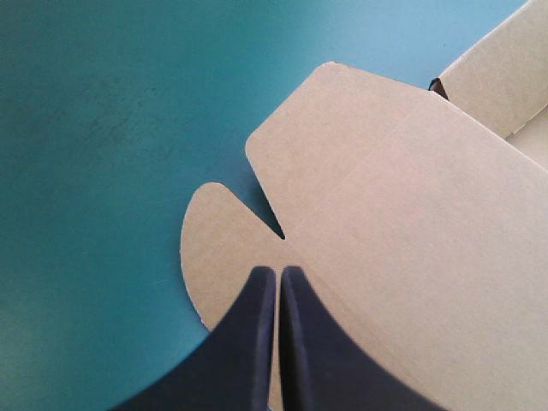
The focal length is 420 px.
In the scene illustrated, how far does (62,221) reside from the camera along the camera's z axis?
42.2 centimetres

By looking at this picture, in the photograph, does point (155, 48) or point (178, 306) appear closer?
point (178, 306)

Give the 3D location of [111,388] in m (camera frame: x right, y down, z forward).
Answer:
(-0.131, 0.165, 0.347)

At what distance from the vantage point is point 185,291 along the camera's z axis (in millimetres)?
387

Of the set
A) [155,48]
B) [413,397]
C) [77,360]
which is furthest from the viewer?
[155,48]

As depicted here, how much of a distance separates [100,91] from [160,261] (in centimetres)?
23.3

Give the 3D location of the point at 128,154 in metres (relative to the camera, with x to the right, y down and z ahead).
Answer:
(-0.157, -0.034, 0.460)

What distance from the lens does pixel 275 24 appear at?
1.814 feet

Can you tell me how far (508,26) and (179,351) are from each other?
41.8 cm

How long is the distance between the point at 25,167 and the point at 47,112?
0.244ft

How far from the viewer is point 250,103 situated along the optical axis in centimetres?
49.2

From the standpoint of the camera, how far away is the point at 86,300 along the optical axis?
1.258 ft

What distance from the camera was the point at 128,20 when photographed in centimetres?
56.3

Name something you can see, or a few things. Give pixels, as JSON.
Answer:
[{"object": "lid", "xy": [411, 215]}]

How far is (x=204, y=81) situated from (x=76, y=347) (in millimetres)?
312

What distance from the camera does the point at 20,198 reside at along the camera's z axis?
1.430 feet

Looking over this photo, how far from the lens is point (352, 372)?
7.1 centimetres

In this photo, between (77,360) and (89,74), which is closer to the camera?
(77,360)
